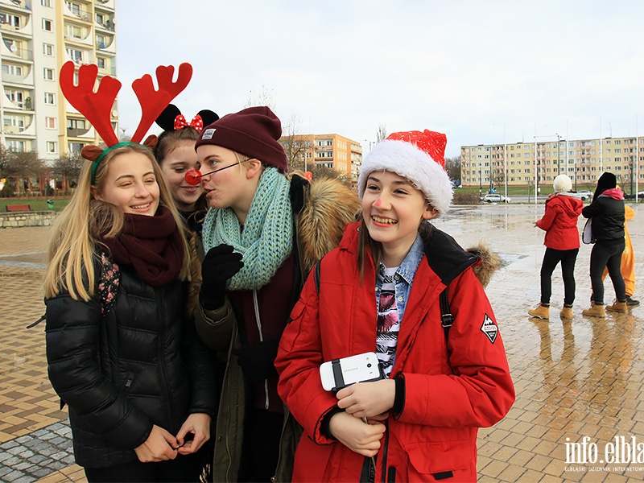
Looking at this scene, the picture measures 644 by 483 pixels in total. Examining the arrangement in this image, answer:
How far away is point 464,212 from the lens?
1399 inches

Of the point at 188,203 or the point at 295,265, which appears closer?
the point at 295,265

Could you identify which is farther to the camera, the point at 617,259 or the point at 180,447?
the point at 617,259

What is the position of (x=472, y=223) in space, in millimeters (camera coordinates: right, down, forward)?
(7290, -882, 24857)

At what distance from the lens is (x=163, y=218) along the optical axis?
6.62ft

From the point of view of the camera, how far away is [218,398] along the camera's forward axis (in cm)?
220

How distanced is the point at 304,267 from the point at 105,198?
83 cm

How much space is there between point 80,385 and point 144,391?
0.27 m

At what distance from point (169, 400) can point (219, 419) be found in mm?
214

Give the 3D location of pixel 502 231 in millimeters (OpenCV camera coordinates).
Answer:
(7221, -404, 20436)

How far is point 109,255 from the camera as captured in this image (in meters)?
1.91

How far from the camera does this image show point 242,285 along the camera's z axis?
6.63 ft

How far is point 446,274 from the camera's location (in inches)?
64.7

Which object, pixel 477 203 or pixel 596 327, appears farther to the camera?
pixel 477 203

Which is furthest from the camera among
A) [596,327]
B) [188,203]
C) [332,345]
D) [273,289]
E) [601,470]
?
[596,327]

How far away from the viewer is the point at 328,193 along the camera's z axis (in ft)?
7.16

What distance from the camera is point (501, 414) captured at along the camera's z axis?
5.10ft

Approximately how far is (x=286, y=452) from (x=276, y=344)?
42 centimetres

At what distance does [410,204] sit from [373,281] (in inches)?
11.4

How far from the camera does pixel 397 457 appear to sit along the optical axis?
1.61m

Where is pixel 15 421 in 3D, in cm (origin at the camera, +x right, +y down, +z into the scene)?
(-242, 142, 410)

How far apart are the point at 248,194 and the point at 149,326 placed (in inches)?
26.0

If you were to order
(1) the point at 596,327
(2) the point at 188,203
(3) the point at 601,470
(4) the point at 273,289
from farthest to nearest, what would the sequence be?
(1) the point at 596,327, (3) the point at 601,470, (2) the point at 188,203, (4) the point at 273,289
